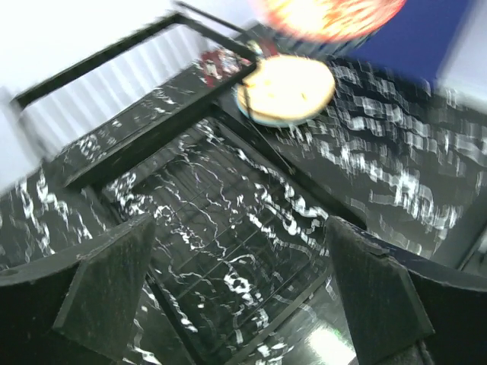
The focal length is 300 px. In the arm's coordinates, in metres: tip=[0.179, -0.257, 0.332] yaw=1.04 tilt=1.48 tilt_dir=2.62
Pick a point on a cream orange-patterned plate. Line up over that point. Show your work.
Cream orange-patterned plate: pixel (315, 20)
Going straight down, the gripper lands at: (275, 332)
Gap right in the image: about 0.064 m
Gap up in the image: about 0.202 m
Image right, in the arm's axes = (cos(yaw), sin(yaw)) = (cos(1.04), sin(1.04)) = (0.506, 0.862)
Image up, in the arm's axes = (-sin(yaw), cos(yaw)) = (-0.862, 0.506)
Move = gap right * image right + gap up * image up = 0.064 * (0.506, 0.862) + 0.202 * (-0.862, 0.506) = (-0.142, 0.157) m
Target = tip + move = (0.179, -0.257) + (-0.142, 0.157) = (0.037, -0.100) m
Length of the move = sqrt((-0.142)^2 + 0.157^2) = 0.212 m
Lined up already (within 0.02 m)? 0.212 >= 0.02, so no
